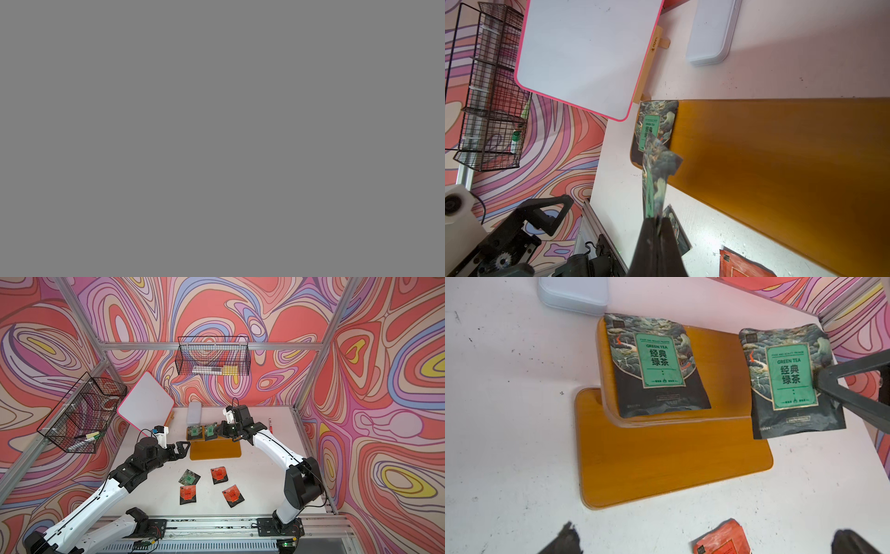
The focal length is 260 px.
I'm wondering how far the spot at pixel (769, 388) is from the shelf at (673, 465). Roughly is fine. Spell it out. One hundred eighty-five millimetres.
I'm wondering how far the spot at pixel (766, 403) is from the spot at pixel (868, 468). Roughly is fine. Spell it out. Five hundred twenty-three millimetres.
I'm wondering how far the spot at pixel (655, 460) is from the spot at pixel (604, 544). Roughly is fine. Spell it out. One hundred millimetres.
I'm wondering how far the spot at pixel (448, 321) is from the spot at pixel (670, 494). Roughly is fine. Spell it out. Three hundred eight millimetres.
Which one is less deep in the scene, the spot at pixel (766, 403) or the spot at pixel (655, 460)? The spot at pixel (766, 403).
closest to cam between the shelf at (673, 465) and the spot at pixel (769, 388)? The spot at pixel (769, 388).
